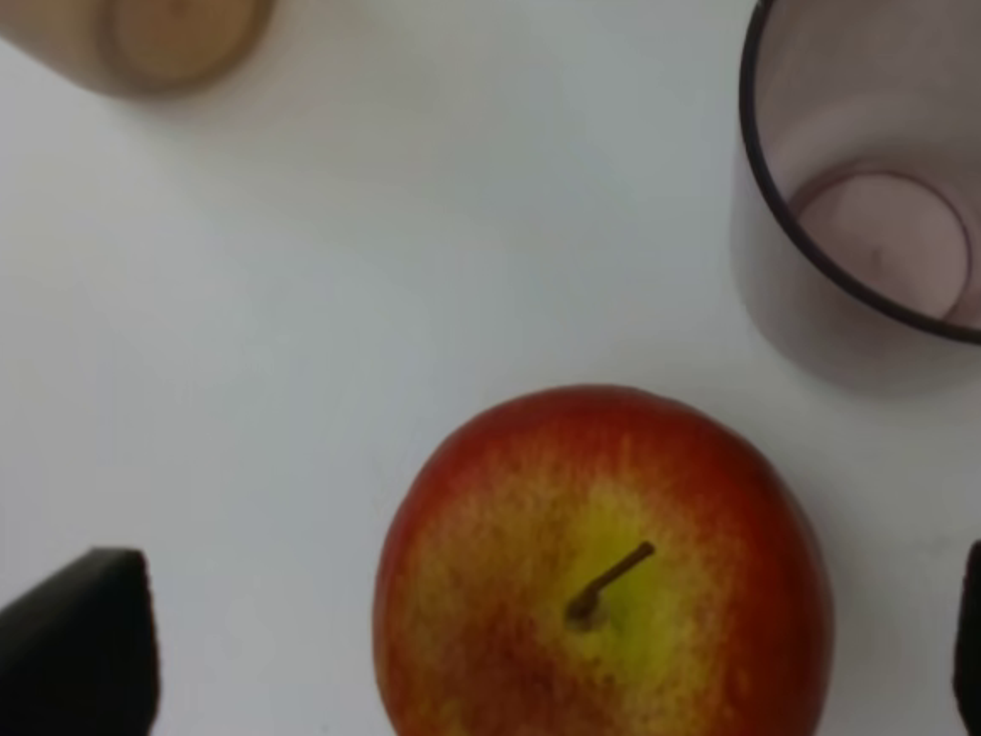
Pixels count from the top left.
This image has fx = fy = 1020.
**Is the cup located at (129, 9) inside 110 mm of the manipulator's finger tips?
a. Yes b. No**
b.

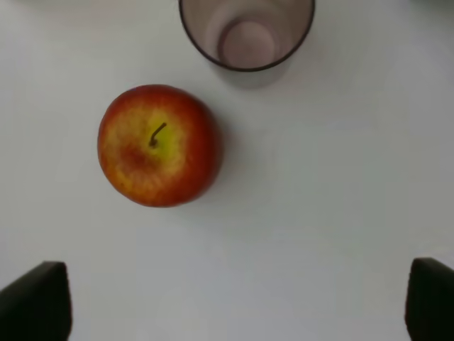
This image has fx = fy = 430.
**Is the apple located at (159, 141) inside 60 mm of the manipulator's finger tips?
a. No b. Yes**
a.

